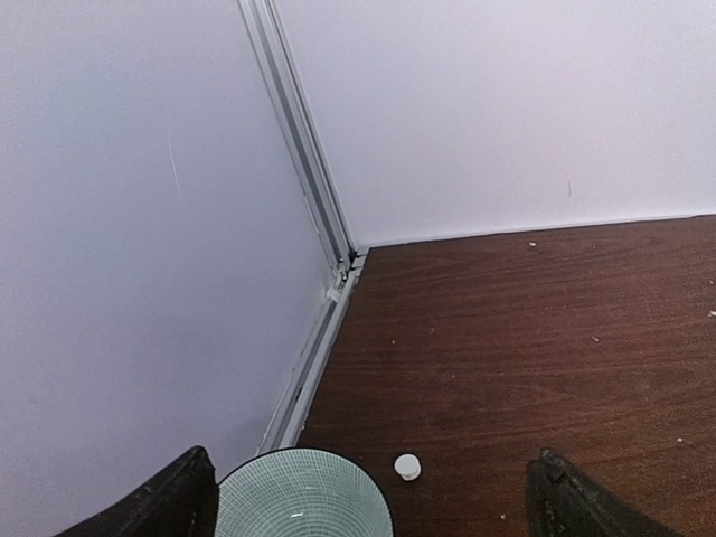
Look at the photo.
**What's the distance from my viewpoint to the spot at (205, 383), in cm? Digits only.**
26.4

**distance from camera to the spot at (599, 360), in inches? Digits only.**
9.8

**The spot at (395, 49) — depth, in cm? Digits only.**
36.8

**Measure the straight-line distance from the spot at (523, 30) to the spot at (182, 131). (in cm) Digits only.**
35.5

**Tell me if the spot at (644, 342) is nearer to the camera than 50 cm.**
Yes.

